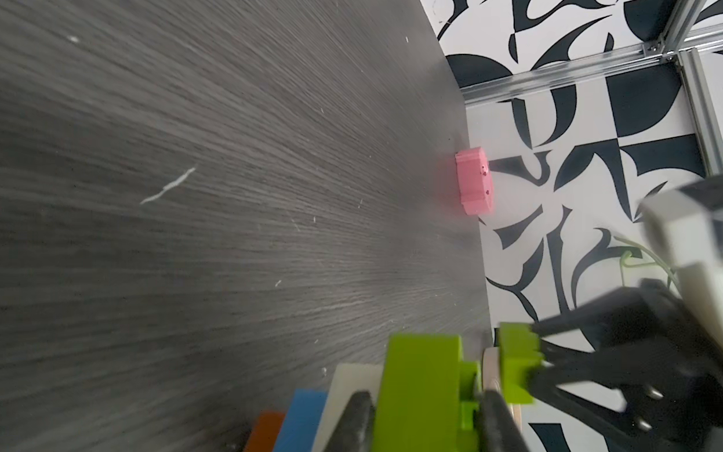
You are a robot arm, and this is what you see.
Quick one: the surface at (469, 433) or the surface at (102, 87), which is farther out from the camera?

As for the surface at (102, 87) and the surface at (469, 433), the farther away is the surface at (102, 87).

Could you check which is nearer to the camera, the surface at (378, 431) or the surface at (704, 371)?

Of the surface at (378, 431) and the surface at (704, 371), the one in front from the camera's view is the surface at (378, 431).

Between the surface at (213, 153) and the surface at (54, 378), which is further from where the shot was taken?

Of the pair the surface at (54, 378) and the surface at (213, 153), the one farther out is the surface at (213, 153).

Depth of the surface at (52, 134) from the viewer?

The z-distance from the camera to the surface at (52, 134) is 107 mm.

